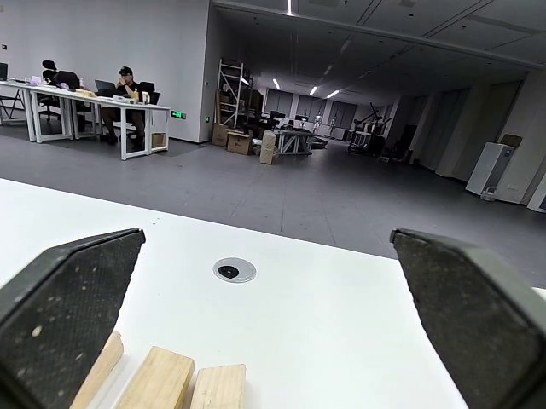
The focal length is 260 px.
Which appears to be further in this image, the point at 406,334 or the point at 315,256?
the point at 315,256

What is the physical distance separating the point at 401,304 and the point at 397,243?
0.31m

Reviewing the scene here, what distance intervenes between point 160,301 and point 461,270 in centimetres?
28.4

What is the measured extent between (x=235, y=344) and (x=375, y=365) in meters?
0.14

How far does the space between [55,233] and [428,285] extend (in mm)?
449

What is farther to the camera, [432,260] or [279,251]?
[279,251]

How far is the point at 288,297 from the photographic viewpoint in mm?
322

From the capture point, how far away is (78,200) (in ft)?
1.51

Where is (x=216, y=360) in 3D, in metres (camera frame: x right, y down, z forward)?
(-0.046, 0.122, 0.228)

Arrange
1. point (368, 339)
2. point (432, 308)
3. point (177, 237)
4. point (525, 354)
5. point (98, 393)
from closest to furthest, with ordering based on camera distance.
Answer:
point (525, 354) → point (432, 308) → point (98, 393) → point (368, 339) → point (177, 237)

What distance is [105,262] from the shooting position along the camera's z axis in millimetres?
73

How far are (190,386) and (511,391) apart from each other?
211 mm

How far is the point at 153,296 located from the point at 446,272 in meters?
0.29

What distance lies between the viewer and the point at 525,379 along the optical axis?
0.04 metres

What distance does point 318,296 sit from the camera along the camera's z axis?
33.3cm

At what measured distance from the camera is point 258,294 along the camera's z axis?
31.9 cm

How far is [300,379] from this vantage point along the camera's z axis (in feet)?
0.74

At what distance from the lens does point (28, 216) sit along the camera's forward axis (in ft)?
1.26

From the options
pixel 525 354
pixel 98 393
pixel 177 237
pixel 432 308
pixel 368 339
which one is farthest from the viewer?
pixel 177 237

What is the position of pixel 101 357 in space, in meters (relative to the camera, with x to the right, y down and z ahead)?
(-0.121, 0.098, 0.187)

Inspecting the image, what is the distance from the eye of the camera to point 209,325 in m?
0.26

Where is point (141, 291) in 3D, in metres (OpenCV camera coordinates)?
(-0.142, 0.078, 0.289)

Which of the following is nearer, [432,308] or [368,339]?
[432,308]
